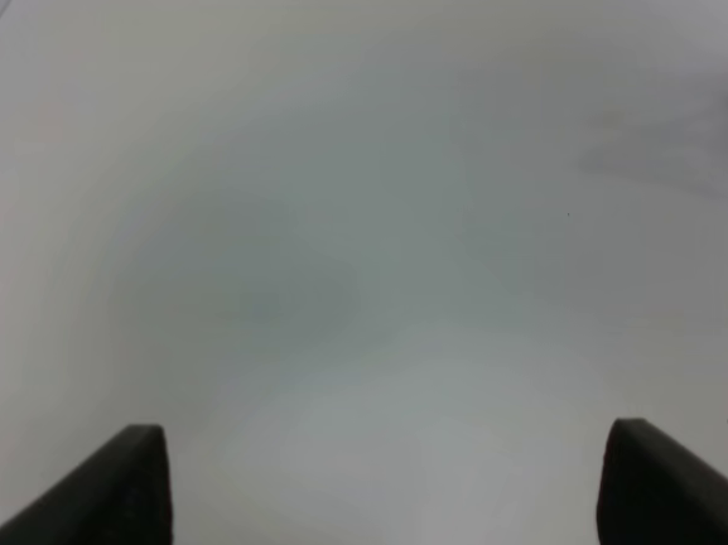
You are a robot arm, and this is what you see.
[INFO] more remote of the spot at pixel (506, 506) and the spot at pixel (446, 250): the spot at pixel (446, 250)
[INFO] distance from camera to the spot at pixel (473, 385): 0.355 meters
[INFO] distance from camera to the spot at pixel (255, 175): 0.419 meters
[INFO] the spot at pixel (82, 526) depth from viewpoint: 0.082 meters
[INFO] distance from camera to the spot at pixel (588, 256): 0.389 meters
